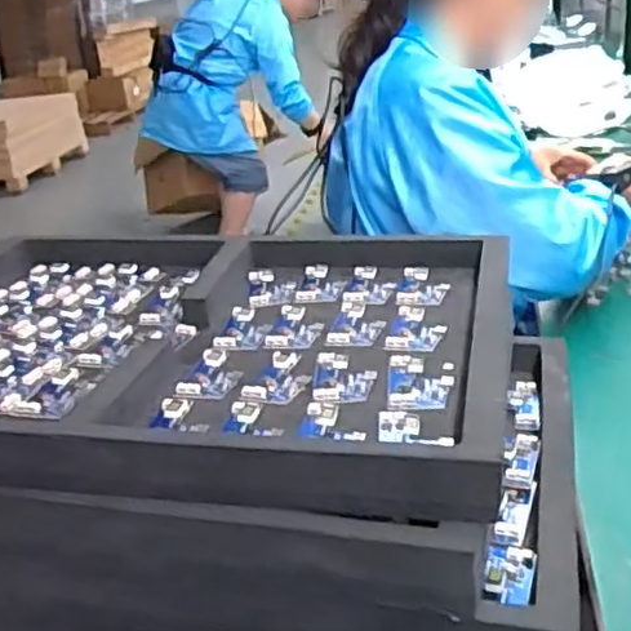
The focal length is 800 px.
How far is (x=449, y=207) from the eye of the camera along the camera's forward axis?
3.084ft

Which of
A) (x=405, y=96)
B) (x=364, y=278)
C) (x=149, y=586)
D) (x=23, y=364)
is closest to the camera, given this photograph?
(x=149, y=586)

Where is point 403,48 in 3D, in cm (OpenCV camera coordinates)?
(11.2, -34.4, 100.0)

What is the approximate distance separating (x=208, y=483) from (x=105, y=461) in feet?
0.177

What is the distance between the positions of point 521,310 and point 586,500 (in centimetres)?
44.5

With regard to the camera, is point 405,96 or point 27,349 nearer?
point 27,349

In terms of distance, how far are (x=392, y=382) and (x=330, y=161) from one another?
667 millimetres

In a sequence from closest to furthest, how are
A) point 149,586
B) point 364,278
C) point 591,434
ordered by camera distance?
point 149,586
point 364,278
point 591,434

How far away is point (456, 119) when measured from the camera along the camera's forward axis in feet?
3.031

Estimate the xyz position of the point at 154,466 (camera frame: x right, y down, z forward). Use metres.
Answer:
(-0.082, 0.075, 0.409)

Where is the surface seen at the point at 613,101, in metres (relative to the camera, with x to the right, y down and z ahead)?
(0.683, -0.494, 1.794)

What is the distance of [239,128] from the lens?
276.8cm

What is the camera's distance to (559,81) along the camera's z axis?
1973 mm

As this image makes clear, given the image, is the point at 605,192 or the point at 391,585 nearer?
the point at 391,585

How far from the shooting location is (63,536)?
446mm

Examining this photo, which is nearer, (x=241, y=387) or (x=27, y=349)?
(x=241, y=387)

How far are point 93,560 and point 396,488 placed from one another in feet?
0.602

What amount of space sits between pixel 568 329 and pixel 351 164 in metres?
0.343

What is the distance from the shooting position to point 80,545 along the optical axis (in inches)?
17.55

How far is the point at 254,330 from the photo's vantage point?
0.553m

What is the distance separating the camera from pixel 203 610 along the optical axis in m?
0.432

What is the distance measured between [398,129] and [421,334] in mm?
505

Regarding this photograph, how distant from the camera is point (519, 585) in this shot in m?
0.413
